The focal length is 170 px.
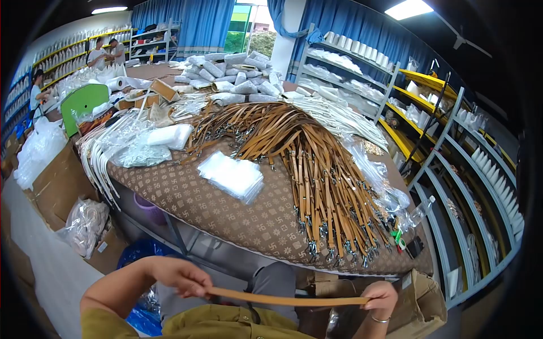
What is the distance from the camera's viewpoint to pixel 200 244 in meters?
1.081

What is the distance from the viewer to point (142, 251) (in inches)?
30.06

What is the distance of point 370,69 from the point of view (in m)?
3.203

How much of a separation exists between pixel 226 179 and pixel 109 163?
542 mm

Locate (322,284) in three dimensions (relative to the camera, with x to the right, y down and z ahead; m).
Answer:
(0.319, 0.619, 0.785)

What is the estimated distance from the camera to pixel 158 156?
1.926 feet

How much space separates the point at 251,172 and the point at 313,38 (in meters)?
3.392

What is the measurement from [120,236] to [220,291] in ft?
3.086

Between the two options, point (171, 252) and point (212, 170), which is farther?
point (171, 252)

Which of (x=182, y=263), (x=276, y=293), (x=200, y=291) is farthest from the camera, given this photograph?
(x=276, y=293)

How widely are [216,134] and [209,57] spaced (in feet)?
3.749

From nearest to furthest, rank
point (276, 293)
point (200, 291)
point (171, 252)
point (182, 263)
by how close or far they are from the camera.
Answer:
1. point (200, 291)
2. point (182, 263)
3. point (276, 293)
4. point (171, 252)

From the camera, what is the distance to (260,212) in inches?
20.94

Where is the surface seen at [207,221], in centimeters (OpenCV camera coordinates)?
(-17.0, 14.5, 48.6)

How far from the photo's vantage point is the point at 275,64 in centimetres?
360.0

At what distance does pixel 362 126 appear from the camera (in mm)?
1294

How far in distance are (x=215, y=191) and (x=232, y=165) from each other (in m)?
0.113

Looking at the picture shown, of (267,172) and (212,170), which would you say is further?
(267,172)

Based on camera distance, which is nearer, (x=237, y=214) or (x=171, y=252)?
(x=237, y=214)

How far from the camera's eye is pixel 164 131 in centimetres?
61.7

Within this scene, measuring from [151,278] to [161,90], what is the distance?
3.272 feet

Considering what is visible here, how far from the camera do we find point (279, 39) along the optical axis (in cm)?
299.9

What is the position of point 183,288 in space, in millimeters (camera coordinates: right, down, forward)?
(-134, 191, 217)
